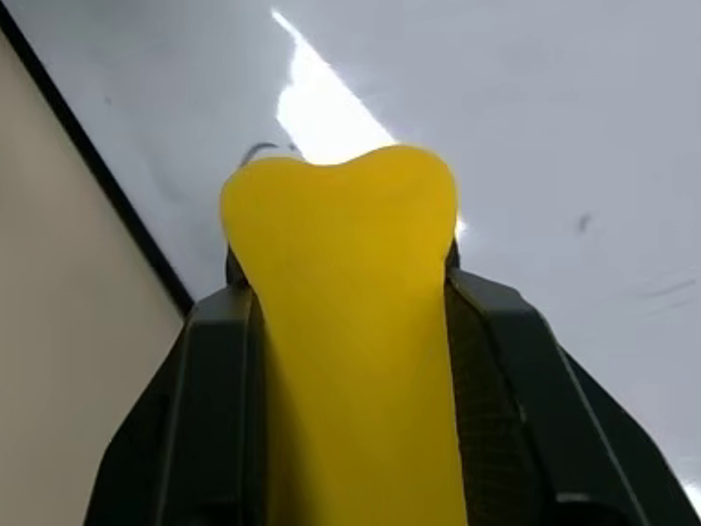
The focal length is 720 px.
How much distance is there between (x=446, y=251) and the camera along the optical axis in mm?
100

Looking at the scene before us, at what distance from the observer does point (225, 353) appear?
0.077m

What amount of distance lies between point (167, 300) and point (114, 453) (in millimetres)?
96

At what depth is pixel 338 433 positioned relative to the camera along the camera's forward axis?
0.087 meters

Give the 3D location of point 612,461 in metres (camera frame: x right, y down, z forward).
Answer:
(0.023, 0.017, 0.066)

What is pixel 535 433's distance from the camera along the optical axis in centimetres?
6.6

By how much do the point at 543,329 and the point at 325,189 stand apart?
0.037 meters

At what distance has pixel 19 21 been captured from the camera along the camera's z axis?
0.606 ft

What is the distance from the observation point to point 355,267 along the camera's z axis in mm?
97

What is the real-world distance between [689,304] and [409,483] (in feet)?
0.284

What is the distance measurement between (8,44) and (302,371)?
143mm

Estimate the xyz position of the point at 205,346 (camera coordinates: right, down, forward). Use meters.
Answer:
(-0.016, 0.009, 0.077)

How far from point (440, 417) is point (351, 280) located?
2.1cm

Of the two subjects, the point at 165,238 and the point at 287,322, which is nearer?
the point at 287,322

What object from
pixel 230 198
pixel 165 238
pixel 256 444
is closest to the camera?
pixel 256 444

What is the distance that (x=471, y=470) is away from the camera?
8.3 cm

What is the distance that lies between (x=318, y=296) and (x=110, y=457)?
0.037m

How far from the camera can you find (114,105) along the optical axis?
0.577ft

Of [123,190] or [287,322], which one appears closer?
[287,322]

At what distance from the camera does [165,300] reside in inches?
6.26

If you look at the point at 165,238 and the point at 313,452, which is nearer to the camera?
the point at 313,452

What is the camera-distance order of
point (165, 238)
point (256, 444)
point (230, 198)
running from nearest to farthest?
1. point (256, 444)
2. point (230, 198)
3. point (165, 238)

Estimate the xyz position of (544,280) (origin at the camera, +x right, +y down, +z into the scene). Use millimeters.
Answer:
(39, 3, 149)
